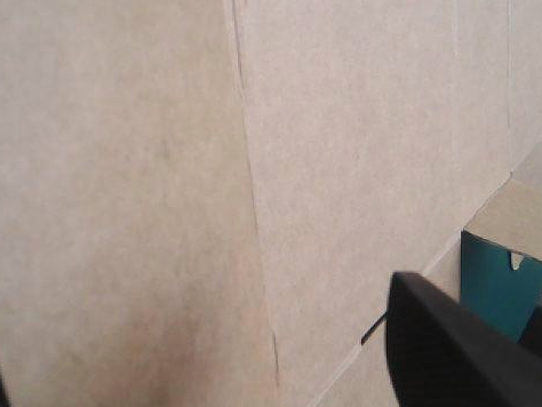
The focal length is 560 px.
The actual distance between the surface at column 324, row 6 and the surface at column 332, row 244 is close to 8.4 centimetres.
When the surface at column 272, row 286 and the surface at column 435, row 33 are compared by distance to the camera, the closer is the surface at column 272, row 286.
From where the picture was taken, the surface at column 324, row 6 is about 18.1 centimetres away.
